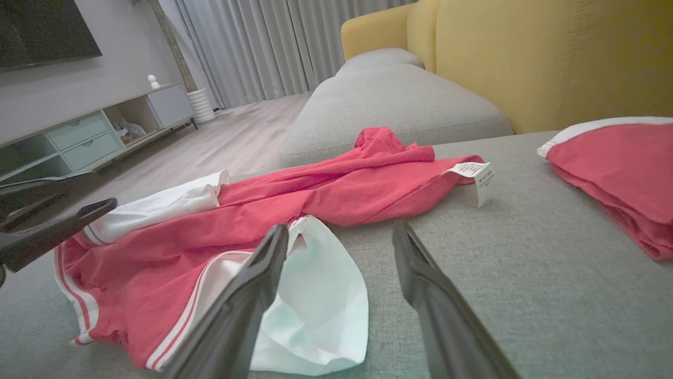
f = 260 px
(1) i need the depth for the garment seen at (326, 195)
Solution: It's 0.225 m away.
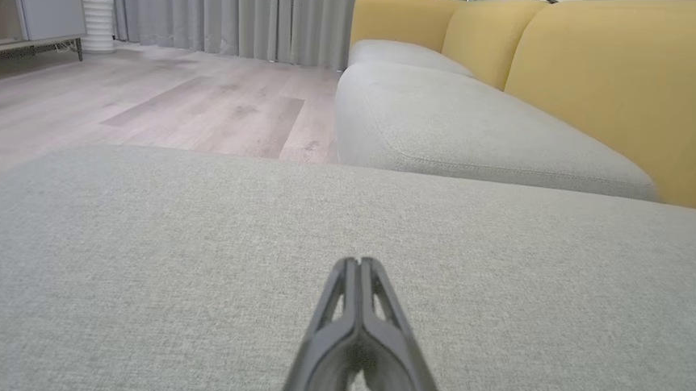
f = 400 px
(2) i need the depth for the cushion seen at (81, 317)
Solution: It's 0.200 m away.
